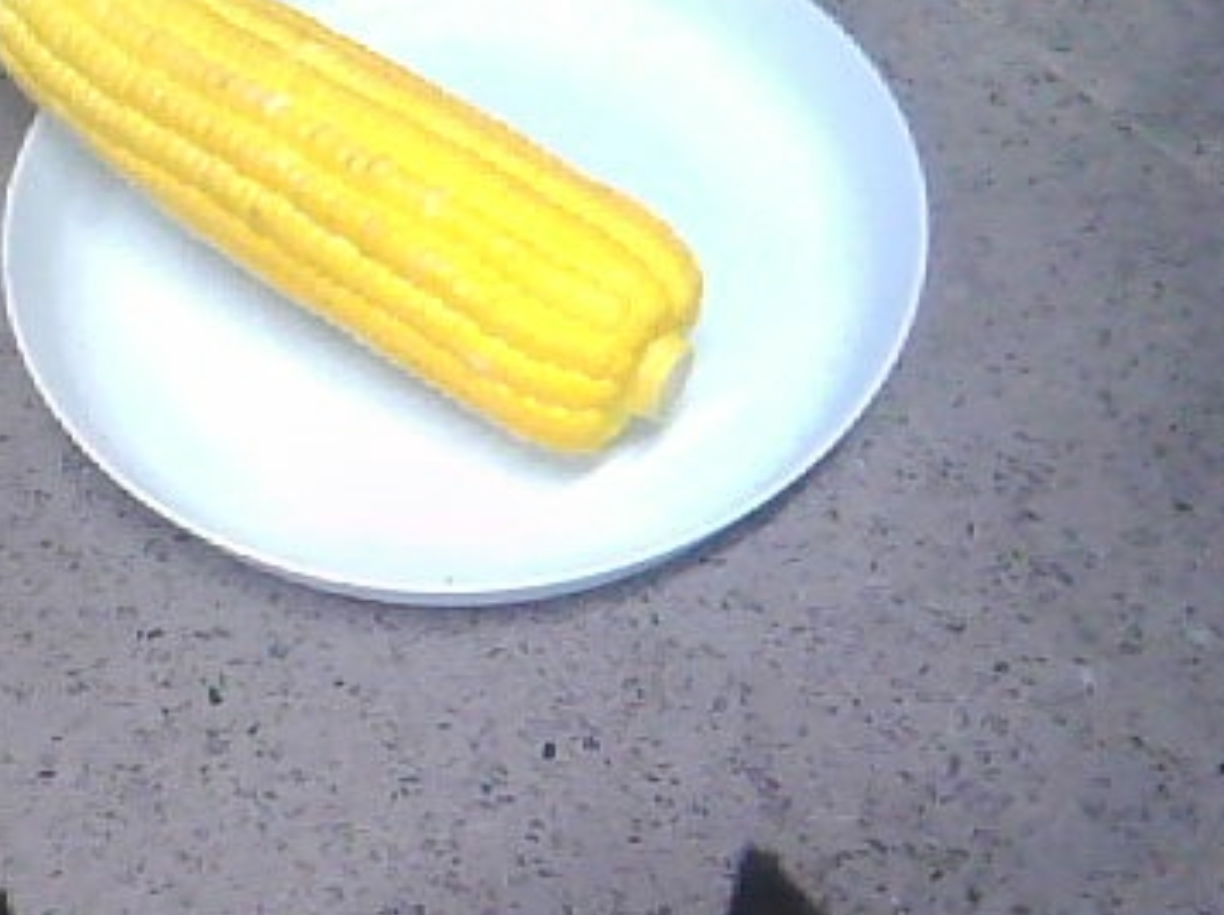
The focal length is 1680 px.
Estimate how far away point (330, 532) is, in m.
0.32
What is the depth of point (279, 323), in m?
0.35
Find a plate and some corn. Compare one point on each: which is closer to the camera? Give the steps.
Plate: at (601, 25), depth ≈ 37.9 cm
Corn: at (406, 214), depth ≈ 29.9 cm
Comparison: 29.9 < 37.9
Closer to the camera: corn
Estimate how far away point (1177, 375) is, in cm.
33.1
